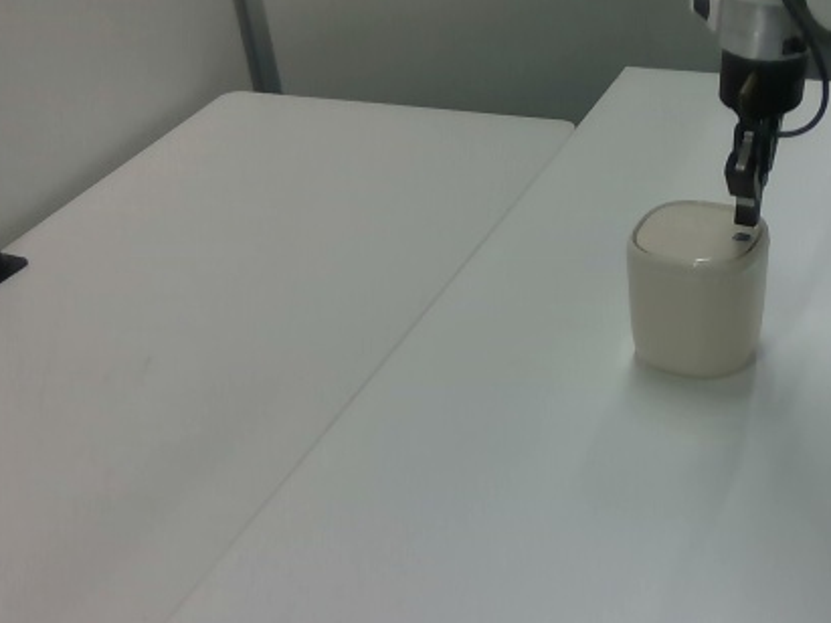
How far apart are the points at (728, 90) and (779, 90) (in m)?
0.045
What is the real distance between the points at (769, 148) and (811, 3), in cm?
22.0
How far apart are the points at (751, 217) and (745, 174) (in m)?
0.085
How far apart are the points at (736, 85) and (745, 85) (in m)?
0.008
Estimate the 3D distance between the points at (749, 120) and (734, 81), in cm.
3.6
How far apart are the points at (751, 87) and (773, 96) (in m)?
0.021
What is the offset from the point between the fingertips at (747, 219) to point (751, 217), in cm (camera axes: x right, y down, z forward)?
0.1, 0.1, -2.0
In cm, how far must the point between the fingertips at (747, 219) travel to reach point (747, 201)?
3.0
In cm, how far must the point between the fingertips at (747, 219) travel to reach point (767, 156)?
8.4
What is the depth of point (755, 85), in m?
1.060
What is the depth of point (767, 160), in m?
1.122
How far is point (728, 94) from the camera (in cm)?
108.1
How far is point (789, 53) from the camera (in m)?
1.034
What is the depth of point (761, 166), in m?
1.129
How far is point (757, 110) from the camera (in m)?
1.073
